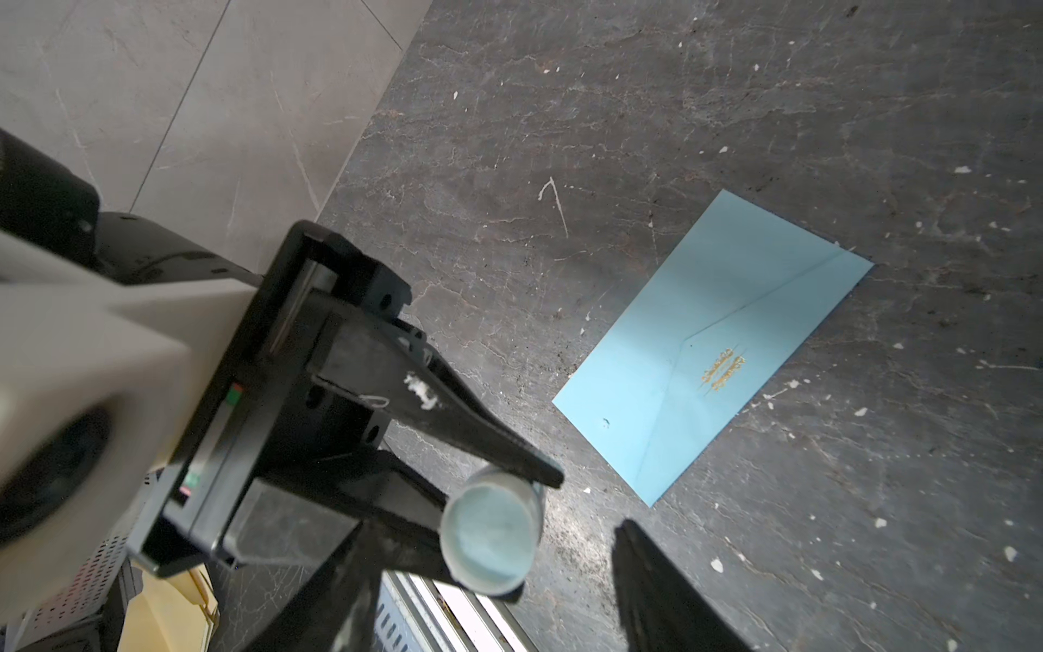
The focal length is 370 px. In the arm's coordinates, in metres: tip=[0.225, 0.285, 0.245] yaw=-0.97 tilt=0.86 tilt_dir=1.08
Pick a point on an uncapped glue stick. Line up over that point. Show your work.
Uncapped glue stick: pixel (489, 542)
Where the gripper would land: (494, 535)
Offset right in the picture ≈ 0.003 m
Offset up in the picture ≈ 0.001 m
Picture right, in the arm's axes = (cos(yaw), sin(yaw)) = (cos(-0.97), sin(-0.97)) = (0.565, -0.825)
Picture up, in the arm's axes = (-sin(yaw), cos(yaw)) = (0.825, 0.565)
Move = offset right × picture right + offset up × picture up = 0.003 × (0.565, -0.825) + 0.001 × (0.825, 0.565) = (0.003, -0.002) m
Goal = tip + move = (0.225, 0.285) + (0.003, -0.002) = (0.228, 0.283) m
Length of the move = √(0.003² + (-0.002)²) = 0.004 m
Lined up to begin with (within 0.02 m)? 0.004 < 0.02, so yes
